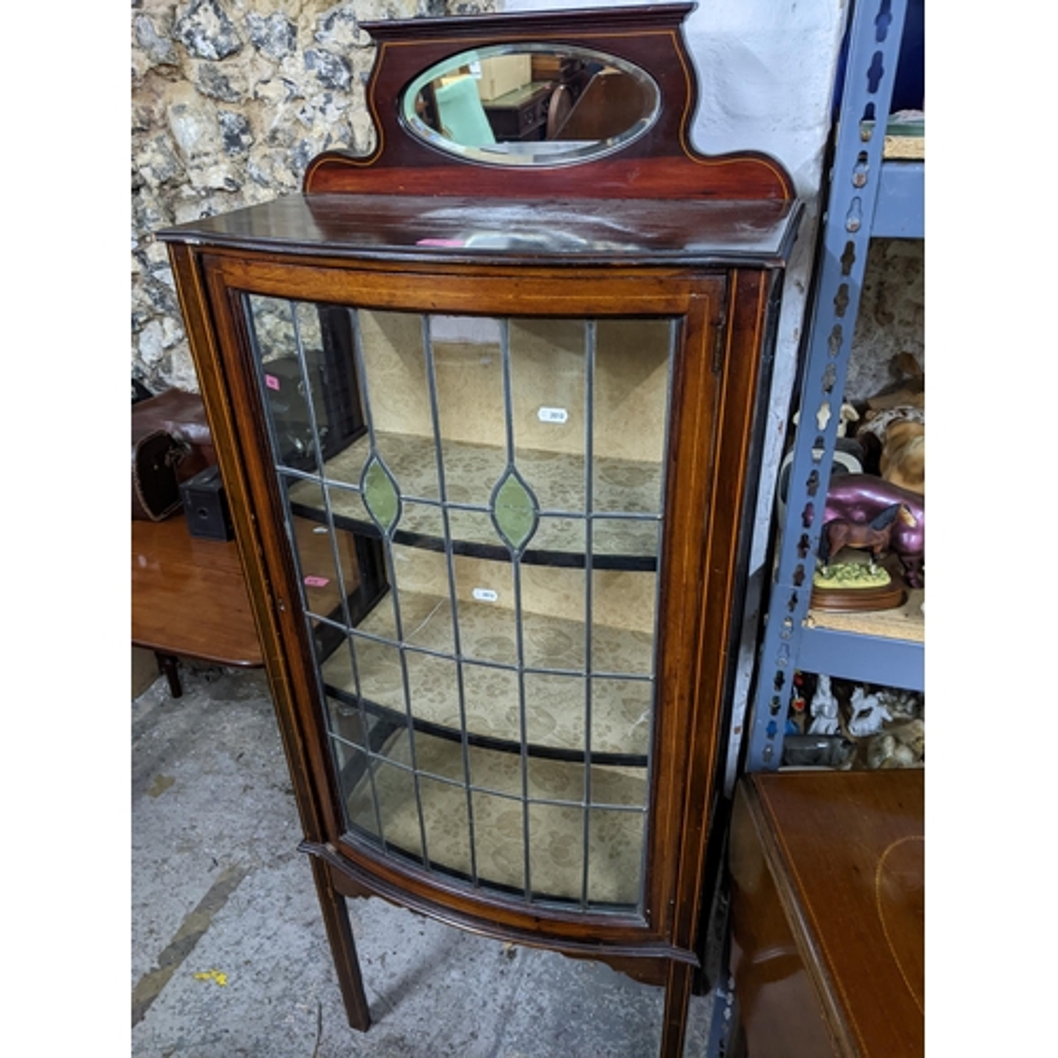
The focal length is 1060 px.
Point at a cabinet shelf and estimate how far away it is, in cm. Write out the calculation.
Position in the image: (472, 502)
Edges: (299, 481), (659, 519)
Span in the image = sqrt((659 - 299)^2 + (519 - 481)^2) = 362 px
True span: about 38.3 cm
Depth = focal length * true span / span in the image = 1060 * 38.3 / 362 = 112.1 cm
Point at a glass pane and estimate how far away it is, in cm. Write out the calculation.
Position in the image: (479, 580)
Edges: (428, 318), (542, 902)
Span in the image = sqrt((542 - 428)^2 + (902 - 318)^2) = 595 px
True span: about 66.5 cm
Depth = focal length * true span / span in the image = 1060 * 66.5 / 595 = 118.5 cm
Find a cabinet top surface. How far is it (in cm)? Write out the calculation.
Position in the image: (508, 227)
Edges: (159, 233), (794, 233)
Span in the image = 794 - 159 = 635 px
True span: about 62.1 cm
Depth = focal length * true span / span in the image = 1060 * 62.1 / 635 = 103.7 cm
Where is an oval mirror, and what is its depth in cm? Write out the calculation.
Position in the image: (530, 104)
Edges: (400, 106), (659, 102)
Span in the image = sqrt((659 - 400)^2 + (106 - 102)^2) = 259 px
True span: about 29.8 cm
Depth = focal length * true span / span in the image = 1060 * 29.8 / 259 = 122.0 cm
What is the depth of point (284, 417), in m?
1.156
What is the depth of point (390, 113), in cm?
120.5
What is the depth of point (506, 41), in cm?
113.8
